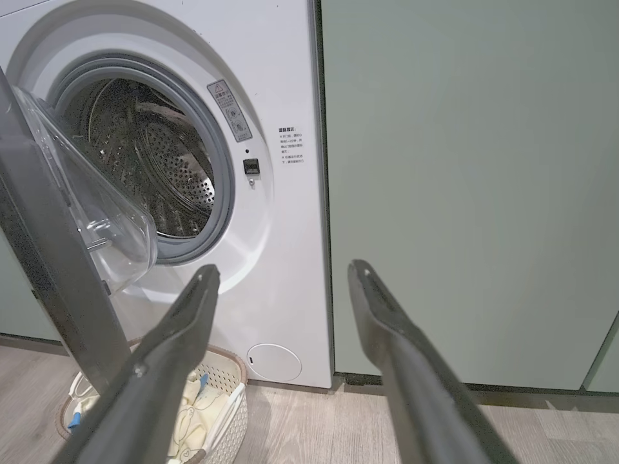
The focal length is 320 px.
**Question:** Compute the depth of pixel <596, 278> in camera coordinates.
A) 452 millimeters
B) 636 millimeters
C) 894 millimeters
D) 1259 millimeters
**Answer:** A) 452 millimeters

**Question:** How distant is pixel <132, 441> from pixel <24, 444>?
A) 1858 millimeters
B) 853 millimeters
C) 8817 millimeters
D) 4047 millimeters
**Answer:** B) 853 millimeters

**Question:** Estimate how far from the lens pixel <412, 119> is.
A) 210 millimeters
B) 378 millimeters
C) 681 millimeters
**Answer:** B) 378 millimeters

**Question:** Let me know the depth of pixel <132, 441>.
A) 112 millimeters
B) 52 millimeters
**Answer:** B) 52 millimeters

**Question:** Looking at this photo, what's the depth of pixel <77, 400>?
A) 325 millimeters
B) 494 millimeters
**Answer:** B) 494 millimeters

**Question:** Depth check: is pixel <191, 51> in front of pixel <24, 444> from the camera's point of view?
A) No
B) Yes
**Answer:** B) Yes

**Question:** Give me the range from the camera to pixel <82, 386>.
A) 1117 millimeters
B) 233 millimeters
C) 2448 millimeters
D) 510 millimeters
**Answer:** D) 510 millimeters

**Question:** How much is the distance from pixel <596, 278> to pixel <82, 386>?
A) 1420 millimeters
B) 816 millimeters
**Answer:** B) 816 millimeters

